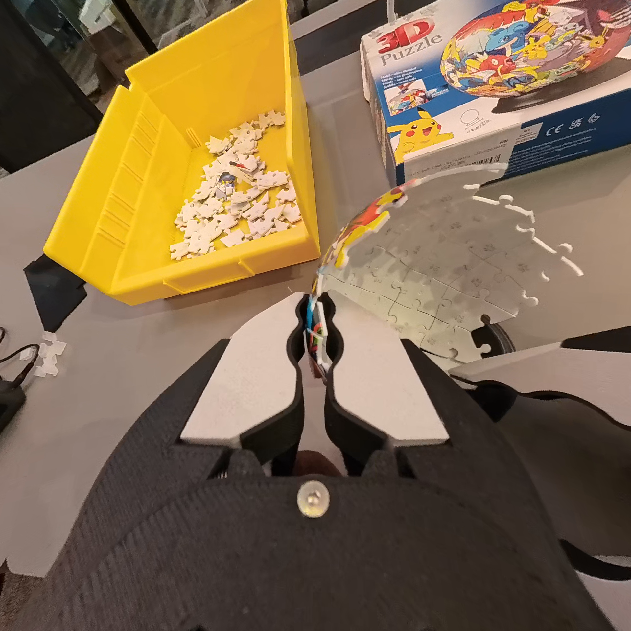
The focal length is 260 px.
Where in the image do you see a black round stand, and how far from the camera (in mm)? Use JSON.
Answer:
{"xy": [497, 339], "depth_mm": 163}

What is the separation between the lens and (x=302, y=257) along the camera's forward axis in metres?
0.218

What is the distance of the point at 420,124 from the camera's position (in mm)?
206

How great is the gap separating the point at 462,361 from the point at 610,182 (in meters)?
0.174

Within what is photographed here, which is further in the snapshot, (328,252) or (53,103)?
(53,103)

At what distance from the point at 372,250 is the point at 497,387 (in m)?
0.111

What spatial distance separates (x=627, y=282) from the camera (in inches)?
6.50

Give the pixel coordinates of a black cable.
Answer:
[27, 371]

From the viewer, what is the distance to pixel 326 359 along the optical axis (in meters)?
0.105

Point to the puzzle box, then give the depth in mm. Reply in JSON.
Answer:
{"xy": [495, 85], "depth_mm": 197}

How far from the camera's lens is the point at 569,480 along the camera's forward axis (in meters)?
0.140

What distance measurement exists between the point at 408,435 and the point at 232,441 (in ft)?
0.138

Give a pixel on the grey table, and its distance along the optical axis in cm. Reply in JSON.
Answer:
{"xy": [136, 341], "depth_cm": 28.9}

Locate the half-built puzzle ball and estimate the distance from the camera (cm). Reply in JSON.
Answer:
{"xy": [433, 273], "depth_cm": 16.9}

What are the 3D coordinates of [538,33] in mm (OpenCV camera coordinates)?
(169, -214, 201)

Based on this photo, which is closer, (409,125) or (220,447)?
(220,447)

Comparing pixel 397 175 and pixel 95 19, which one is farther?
pixel 95 19

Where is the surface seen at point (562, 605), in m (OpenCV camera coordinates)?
(0.037, 0.044, 0.040)

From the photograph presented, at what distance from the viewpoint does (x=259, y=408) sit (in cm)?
7.0

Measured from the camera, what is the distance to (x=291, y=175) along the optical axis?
0.531 feet

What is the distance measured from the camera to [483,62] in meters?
0.209

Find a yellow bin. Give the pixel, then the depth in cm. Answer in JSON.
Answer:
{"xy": [119, 211], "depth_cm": 27.2}

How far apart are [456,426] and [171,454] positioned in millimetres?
68
